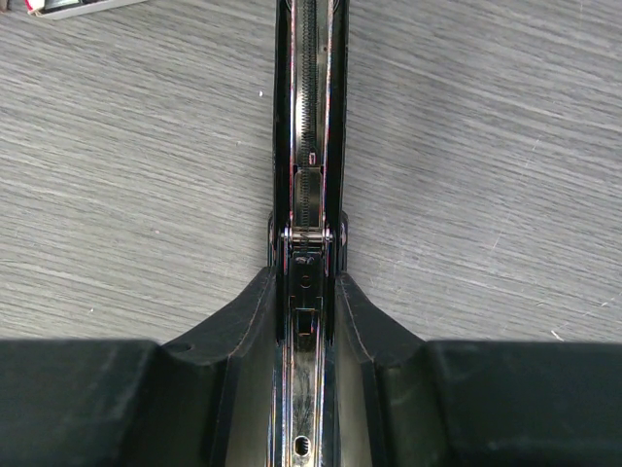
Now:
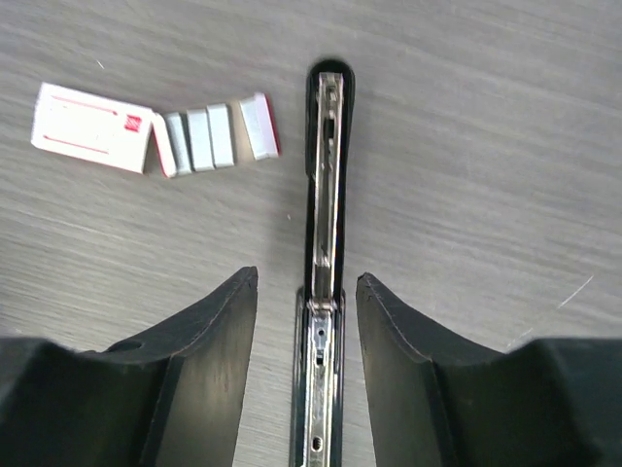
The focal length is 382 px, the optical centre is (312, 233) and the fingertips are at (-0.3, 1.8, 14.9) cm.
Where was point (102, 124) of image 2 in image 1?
out of view
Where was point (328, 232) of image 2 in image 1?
[316, 114]
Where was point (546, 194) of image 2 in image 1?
out of view
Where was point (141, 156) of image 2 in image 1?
out of view
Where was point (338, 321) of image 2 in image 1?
[337, 259]
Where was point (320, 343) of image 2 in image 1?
[304, 300]
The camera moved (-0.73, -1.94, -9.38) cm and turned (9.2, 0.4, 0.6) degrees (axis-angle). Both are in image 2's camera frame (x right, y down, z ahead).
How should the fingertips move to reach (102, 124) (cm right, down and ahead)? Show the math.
Match in image 1: out of view, so can't triangulate
Estimated depth ~ 22.9 cm
Right of the camera = (x - centre x) * depth / focal length = (102 - 312) * 22.9 / 382 = -12.6 cm
Down from the camera = (y - centre y) * depth / focal length = (124 - 233) * 22.9 / 382 = -6.5 cm
From the fingertips = (right, down, depth) - fingertips = (-12.6, -6.5, 22.9) - (-0.3, 1.8, 14.9) = (-12.3, -8.3, 8.0) cm
Between the fingers? no
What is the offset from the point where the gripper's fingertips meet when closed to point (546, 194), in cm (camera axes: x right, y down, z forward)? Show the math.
Match in image 1: out of view, so can't triangulate
Estimated depth ~ 24.5 cm
Right of the camera ~ 15.2 cm
Down from the camera ~ -2.5 cm
From the fingertips = (right, down, depth) - fingertips = (15.2, -2.5, 24.5) - (-0.3, 1.8, 14.9) = (15.5, -4.3, 9.6) cm
Between the fingers? no
